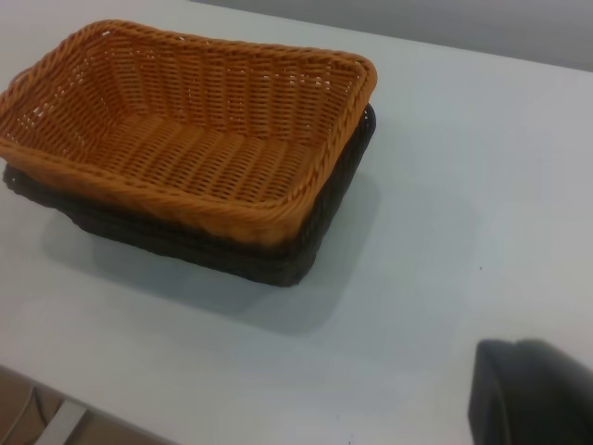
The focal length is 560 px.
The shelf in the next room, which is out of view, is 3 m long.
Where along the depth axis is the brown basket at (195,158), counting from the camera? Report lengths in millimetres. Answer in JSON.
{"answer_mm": 513}
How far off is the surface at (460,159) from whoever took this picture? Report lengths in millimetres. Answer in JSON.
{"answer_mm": 522}
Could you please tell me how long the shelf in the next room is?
It is 3 m long.
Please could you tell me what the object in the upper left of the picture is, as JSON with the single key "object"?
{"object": "woven basket"}
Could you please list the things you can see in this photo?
I can see an orange-brown woven basket stacked on a darker one, a white tabletop, a bit of floor, and a dark gripper part at the edge.
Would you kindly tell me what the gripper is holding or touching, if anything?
The gripper doesn't appear to be holding or touching anything.
